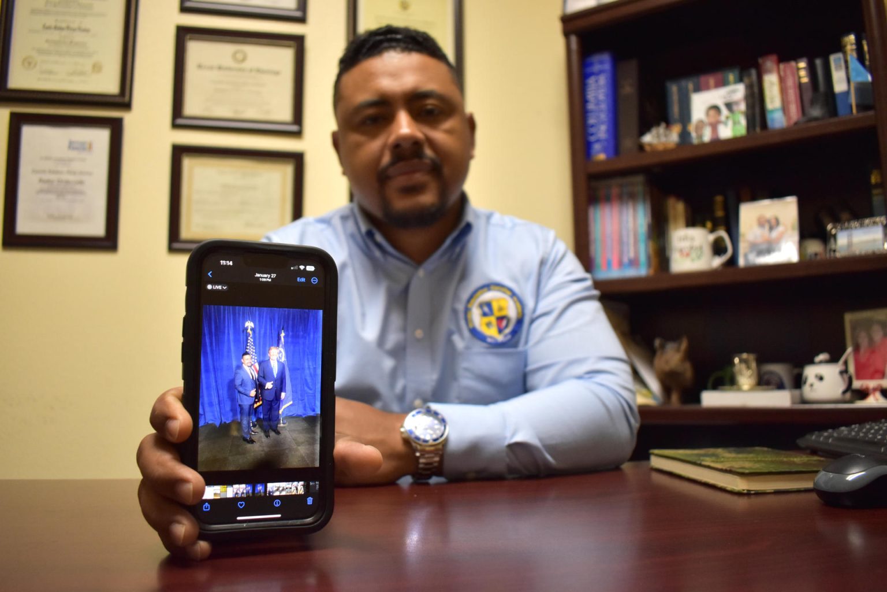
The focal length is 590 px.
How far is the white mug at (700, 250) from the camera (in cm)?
145.3
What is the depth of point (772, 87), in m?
1.427
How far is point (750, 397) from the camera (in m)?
1.327
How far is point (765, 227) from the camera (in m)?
1.402
